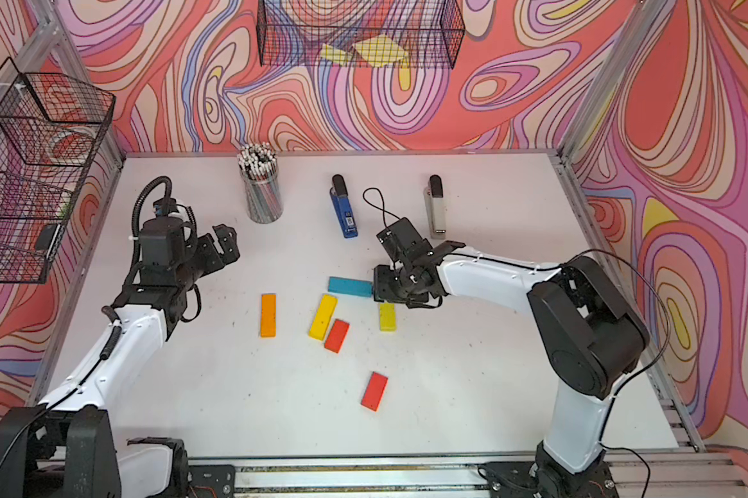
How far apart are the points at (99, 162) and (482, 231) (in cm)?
94.9
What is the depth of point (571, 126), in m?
1.222
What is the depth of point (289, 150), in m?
1.270
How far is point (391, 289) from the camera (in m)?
0.859
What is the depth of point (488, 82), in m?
1.114
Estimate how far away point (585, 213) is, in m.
1.161
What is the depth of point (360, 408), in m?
0.834
